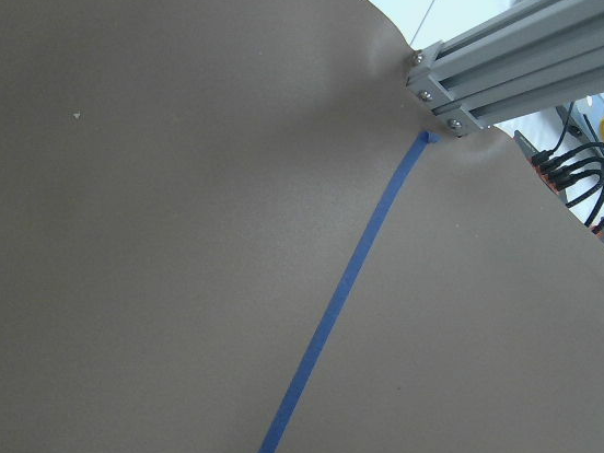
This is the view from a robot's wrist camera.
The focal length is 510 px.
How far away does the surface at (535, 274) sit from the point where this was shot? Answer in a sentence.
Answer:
I'd estimate 42.3cm.
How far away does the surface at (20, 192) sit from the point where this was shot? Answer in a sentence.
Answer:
I'd estimate 24.8cm.
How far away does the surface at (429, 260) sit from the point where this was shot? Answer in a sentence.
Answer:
I'd estimate 36.9cm.
